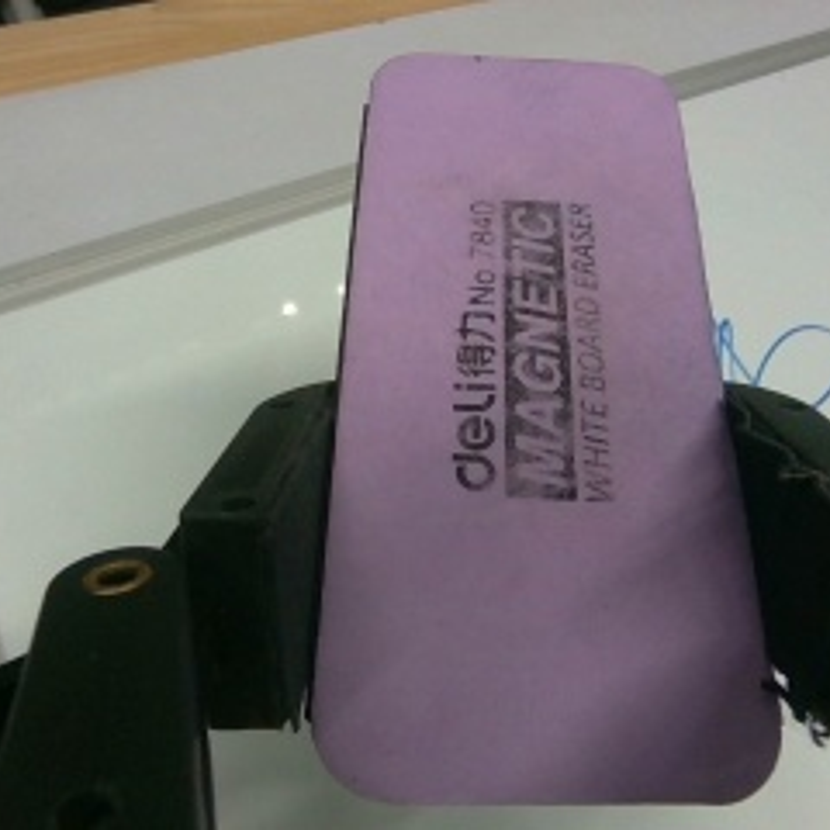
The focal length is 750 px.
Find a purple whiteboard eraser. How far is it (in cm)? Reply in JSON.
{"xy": [544, 669], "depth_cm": 8.0}
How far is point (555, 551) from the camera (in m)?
0.085
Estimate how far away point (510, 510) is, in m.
0.087
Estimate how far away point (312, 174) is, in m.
0.262
